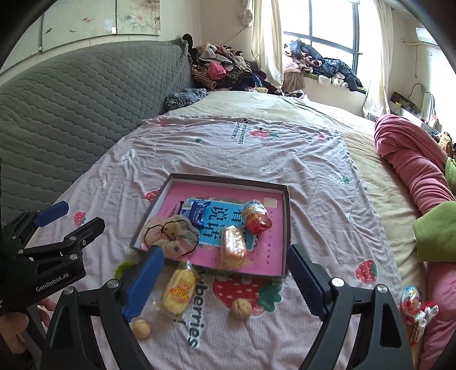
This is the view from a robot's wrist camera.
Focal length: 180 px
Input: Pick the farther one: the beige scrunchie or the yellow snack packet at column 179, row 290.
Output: the beige scrunchie
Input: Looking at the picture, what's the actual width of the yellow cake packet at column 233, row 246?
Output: 4.3 cm
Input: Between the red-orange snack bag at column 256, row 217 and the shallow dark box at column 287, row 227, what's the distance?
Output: 7.5 cm
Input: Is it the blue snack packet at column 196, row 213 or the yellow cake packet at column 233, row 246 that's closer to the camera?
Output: the yellow cake packet
